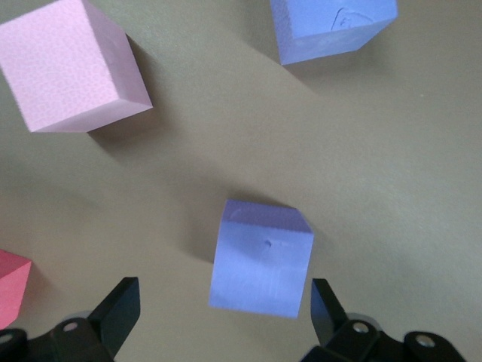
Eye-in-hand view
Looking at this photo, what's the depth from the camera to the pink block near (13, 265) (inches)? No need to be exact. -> Around 9in.
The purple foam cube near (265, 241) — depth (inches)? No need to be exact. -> Around 7in.
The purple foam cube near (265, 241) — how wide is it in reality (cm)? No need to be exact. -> Around 6cm.
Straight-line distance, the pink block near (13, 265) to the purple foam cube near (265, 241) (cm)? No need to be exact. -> Around 21cm.
